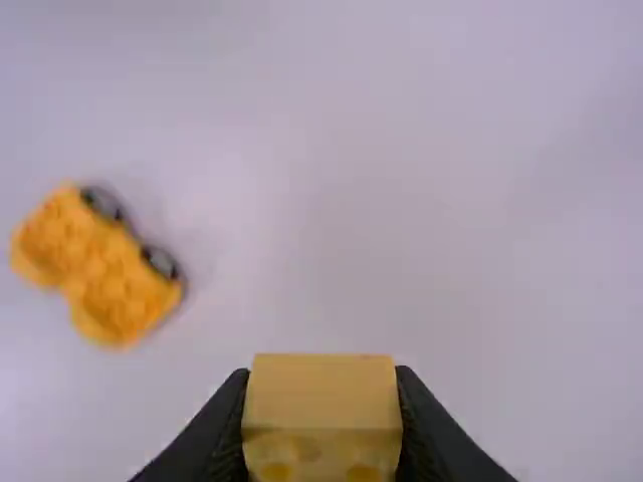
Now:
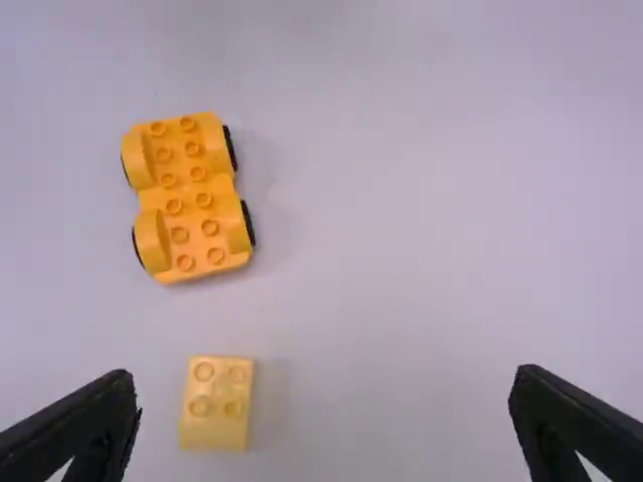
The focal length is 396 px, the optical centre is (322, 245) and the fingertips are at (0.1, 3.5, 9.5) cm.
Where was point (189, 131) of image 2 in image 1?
[57, 216]
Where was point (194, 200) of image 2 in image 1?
[105, 271]
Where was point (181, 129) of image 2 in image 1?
[51, 218]
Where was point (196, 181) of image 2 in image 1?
[95, 254]
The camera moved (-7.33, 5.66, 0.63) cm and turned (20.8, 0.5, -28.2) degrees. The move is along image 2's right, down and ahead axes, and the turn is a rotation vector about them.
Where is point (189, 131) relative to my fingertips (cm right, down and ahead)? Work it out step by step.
Same point in image 1: (57, 216)
Lens distortion: small
Without the rotation = (57, 216) rotated by (-20.8, -0.5, 28.2) degrees = (67, 233)
Disparity in x = 67 − 189 = -122 px
Pixels from centre = 67 − 322 = -255 px
Depth = (focal length × move right − pixels from centre × move ahead) ÷ disparity = (396 × (-7.33) − (-255) × 0.63) ÷ (-122) = (-2902.68 − (-160.65)) ÷ (-122) = -2742.03 ÷ (-122) = 22.5 cm
Right of the camera = (x − centre x) × depth ÷ focal length = (189 − 322) × 22.5 ÷ 396 = -7.6 cm
Down from the camera = (y − centre y) × depth ÷ focal length = (131 − 245) × 22.5 ÷ 396 = -6.5 cm
From the fingertips = (right, down, depth) − fingertips = (-7.6, -6.5, 22.5) − (0.1, 3.5, 9.5) = (-7.7, -10.0, 13.0) cm
Between the fingers? no
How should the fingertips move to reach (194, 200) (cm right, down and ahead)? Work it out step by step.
Same point in image 1: (105, 271)
Lens distortion: small
Without the rotation = (105, 271) rotated by (-20.8, -0.5, 28.2) degrees = (70, 302)
Disparity in x = 70 − 194 = -124 px
Pixels from centre = 70 − 322 = -252 px
Depth = (focal length × move right − pixels from centre × move ahead) ÷ disparity = (396 × (-7.33) − (-252) × 0.63) ÷ (-124) = (-2902.68 − (-158.76)) ÷ (-124) = -2743.92 ÷ (-124) = 22.1 cm
Right of the camera = (x − centre x) × depth ÷ focal length = (194 − 322) × 22.1 ÷ 396 = -7.1 cm
Down from the camera = (y − centre y) × depth ÷ focal length = (200 − 245) × 22.1 ÷ 396 = -2.5 cm
From the fingertips = (right, down, depth) − fingertips = (-7.1, -2.5, 22.1) − (0.1, 3.5, 9.5) = (-7.2, -6.0, 12.6) cm
Between the fingers? no
